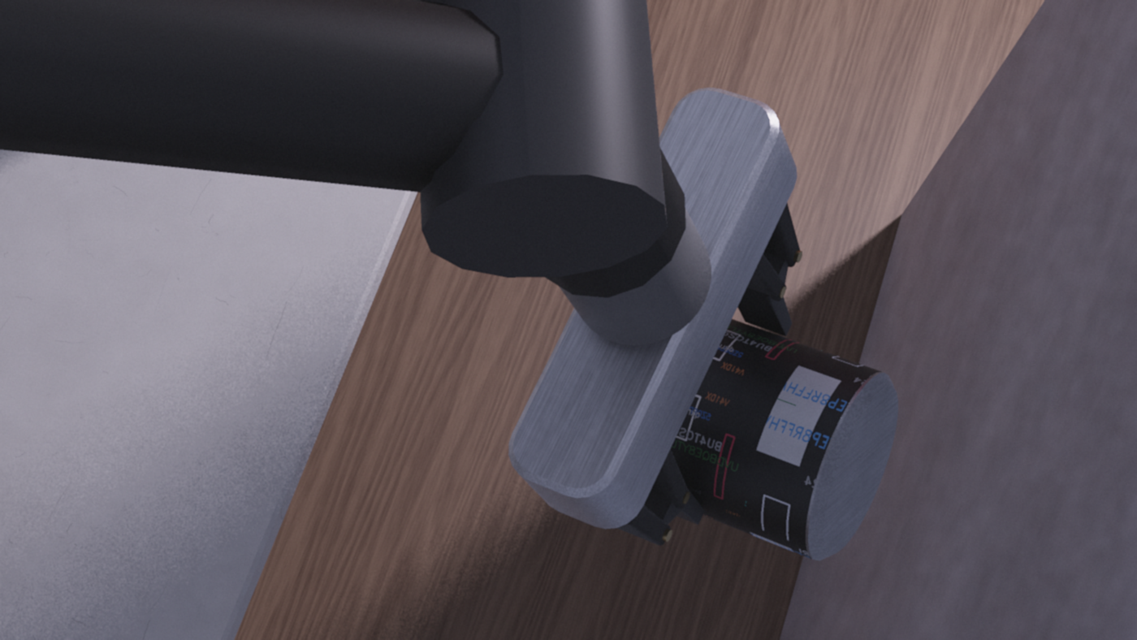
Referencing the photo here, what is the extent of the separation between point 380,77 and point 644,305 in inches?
5.52

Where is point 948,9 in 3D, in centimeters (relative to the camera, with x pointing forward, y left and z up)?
(176.1, -34.8, 28.4)

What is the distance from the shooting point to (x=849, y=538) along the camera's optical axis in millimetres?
729

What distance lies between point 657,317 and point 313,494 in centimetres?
95.6

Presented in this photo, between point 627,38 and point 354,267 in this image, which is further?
point 354,267

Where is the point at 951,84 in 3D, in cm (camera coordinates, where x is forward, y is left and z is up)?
(173.1, -34.4, 21.1)

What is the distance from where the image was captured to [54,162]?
87.4 cm

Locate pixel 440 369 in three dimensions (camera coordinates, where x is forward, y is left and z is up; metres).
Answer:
(1.564, 0.104, -0.041)

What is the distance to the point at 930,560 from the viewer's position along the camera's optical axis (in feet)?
3.565

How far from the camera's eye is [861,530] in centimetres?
133.1

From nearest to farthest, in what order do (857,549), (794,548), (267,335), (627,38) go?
(627,38) → (794,548) → (267,335) → (857,549)

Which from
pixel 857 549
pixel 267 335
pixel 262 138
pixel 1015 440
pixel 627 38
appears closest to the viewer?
pixel 262 138

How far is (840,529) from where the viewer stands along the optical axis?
0.713m

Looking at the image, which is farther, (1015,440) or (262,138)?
(1015,440)

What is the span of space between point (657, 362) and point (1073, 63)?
661 mm

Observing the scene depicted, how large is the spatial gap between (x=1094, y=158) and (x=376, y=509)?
68.5 centimetres

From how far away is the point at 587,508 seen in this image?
1.998 ft

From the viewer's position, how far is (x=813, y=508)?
0.685 meters

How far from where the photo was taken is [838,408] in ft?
2.253

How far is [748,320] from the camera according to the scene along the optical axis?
738mm

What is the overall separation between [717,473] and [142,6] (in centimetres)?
32.0

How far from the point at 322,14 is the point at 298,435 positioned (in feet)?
1.292

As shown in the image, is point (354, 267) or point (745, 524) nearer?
point (745, 524)
